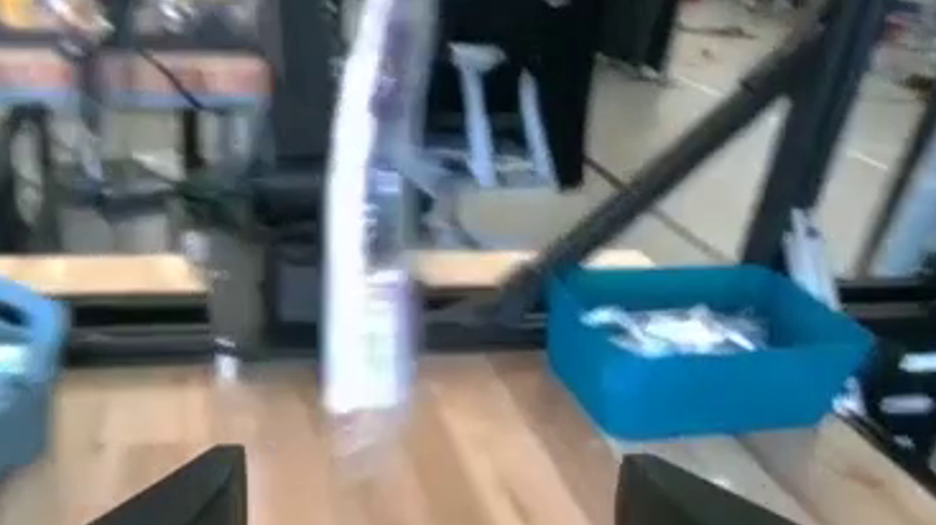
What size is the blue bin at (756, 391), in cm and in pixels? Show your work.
Real size ≈ 20.2 cm
Opposite edges: (549, 356), (870, 348)
Size in the image = √((870 - 549)² + (356 - 348)²) = 321 px
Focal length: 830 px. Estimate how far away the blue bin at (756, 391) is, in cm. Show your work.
Depth = focal length × real size / size in the image = 830 × 20.2 / 321 = 52.2 cm
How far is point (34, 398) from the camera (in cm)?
44.7
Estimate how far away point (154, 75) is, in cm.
150.6
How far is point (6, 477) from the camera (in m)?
0.457
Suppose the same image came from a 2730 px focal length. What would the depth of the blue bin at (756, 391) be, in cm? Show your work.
Depth = focal length × real size / size in the image = 2730 × 20.2 / 321 = 171.8 cm
